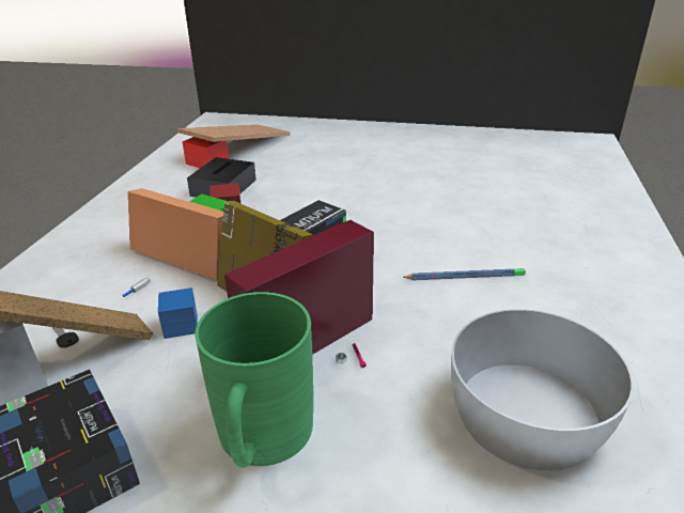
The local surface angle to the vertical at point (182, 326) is 0°.
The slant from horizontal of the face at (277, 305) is 90°.
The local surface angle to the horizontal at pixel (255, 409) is 89°.
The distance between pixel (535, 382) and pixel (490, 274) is 17 centimeters.
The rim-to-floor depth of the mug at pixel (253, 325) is 10 centimeters.
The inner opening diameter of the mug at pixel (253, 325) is 8 centimeters.
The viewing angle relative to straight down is 58°.
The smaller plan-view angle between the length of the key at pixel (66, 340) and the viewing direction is 44°.
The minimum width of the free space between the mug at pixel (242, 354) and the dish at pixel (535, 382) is 11 centimeters.
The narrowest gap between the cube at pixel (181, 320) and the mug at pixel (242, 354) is 11 centimeters.
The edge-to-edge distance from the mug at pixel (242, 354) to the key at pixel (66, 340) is 19 centimeters.
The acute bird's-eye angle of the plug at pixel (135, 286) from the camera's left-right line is 59°.
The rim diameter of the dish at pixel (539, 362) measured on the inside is 13 centimeters.
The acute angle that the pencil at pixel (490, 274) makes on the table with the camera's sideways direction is 3°.
